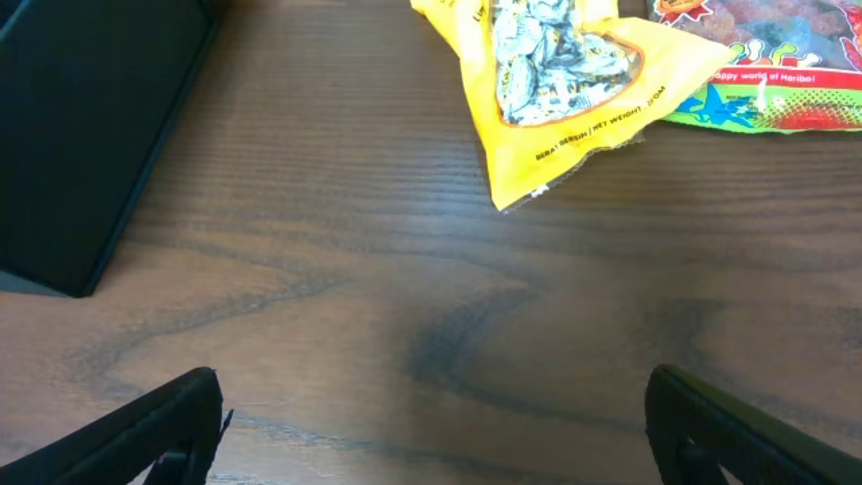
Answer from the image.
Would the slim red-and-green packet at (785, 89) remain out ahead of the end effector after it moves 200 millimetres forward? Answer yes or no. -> no
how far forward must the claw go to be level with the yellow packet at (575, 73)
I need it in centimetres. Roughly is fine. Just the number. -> 13
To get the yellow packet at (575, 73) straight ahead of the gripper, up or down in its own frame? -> up
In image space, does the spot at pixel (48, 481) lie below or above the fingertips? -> below
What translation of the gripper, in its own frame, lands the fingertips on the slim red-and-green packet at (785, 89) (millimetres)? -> right: 165 / up: 52 / forward: 140
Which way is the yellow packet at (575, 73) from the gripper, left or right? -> right
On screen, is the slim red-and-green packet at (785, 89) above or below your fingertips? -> above
